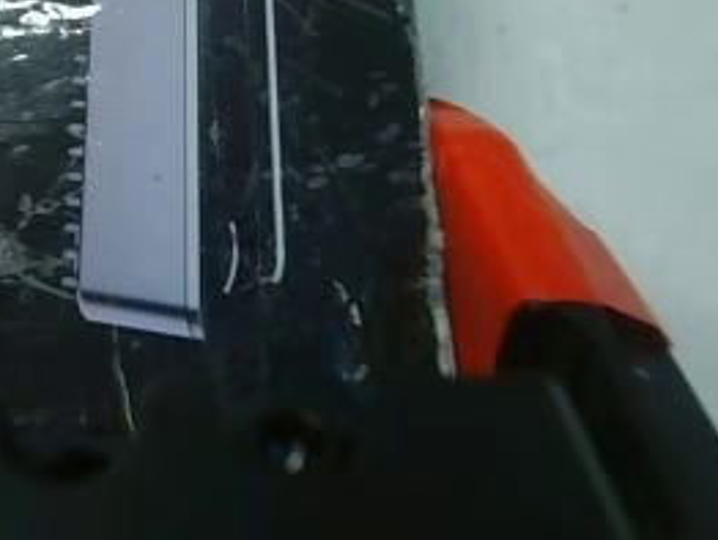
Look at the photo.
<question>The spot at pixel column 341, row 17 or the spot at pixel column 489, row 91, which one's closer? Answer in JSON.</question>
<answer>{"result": "spot at pixel column 341, row 17"}</answer>
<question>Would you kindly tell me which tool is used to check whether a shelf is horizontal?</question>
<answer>A spirit level</answer>
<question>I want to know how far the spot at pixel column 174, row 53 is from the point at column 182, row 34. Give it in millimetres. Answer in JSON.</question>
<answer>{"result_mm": 3}</answer>
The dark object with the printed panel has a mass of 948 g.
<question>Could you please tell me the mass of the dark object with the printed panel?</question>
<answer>Its mass is 948 g.</answer>
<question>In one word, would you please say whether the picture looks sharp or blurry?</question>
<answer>Blurry</answer>
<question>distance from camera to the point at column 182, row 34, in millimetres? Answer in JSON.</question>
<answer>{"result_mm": 102}</answer>
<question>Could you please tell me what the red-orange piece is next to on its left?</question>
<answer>The dark, box-like object</answer>
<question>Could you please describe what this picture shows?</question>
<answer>A close-up shows a dark, shiny, worn box-like object with a pale lavender printed panel, beside a red-orange gripper finger and a pale surface, with black gripper parts at the bottom.</answer>
